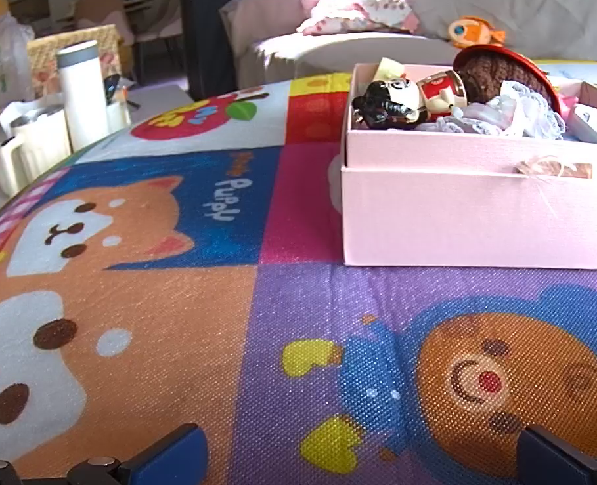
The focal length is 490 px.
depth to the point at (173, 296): 223 mm
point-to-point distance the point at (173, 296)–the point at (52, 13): 5492 mm
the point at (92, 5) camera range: 3137 mm
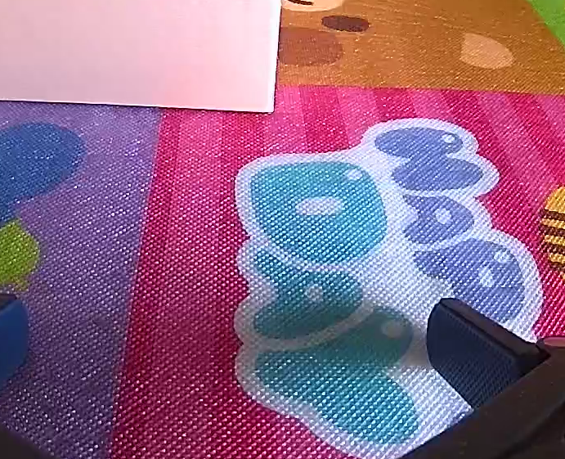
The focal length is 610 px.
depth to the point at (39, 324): 149 mm
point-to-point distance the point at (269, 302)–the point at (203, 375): 28 mm
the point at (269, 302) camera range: 160 mm
